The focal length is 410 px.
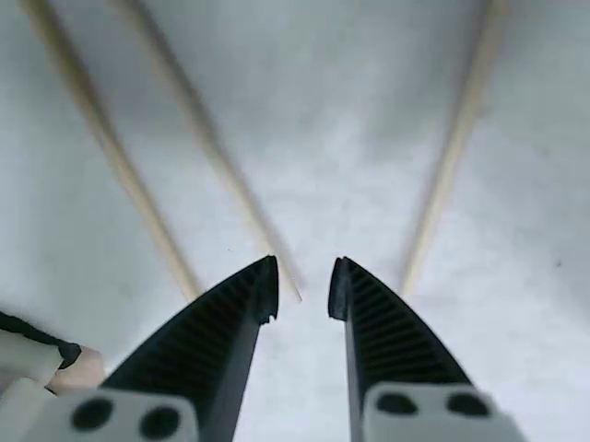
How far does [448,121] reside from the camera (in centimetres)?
14.1

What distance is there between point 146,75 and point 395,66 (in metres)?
0.081

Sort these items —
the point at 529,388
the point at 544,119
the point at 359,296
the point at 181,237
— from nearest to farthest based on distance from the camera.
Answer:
the point at 359,296, the point at 544,119, the point at 181,237, the point at 529,388

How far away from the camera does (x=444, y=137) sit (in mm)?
144

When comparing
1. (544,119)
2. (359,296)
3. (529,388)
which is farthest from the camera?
(529,388)

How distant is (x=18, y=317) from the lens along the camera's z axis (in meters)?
0.184

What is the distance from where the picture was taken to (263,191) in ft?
0.505

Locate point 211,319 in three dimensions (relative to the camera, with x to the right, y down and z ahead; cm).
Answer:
(-2.3, 2.4, 10.2)

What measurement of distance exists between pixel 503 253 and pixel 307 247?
0.077 meters

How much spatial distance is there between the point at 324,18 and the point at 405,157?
53 millimetres

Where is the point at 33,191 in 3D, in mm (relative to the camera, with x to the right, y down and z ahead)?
(-101, -11, 156)

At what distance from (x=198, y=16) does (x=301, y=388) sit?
0.164 metres

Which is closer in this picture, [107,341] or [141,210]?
[141,210]

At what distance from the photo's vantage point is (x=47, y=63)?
0.135m

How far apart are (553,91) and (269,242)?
11.2 cm

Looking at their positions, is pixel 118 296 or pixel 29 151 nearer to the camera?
pixel 29 151

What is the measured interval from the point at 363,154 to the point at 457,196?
3.9 centimetres

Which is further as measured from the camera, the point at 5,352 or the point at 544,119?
the point at 5,352

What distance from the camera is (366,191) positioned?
0.153 m

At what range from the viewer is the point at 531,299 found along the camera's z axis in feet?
0.572

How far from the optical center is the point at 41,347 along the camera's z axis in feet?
0.604

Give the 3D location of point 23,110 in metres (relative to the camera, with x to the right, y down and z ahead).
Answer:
(-0.096, -0.038, 0.142)

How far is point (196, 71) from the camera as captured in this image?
135 millimetres
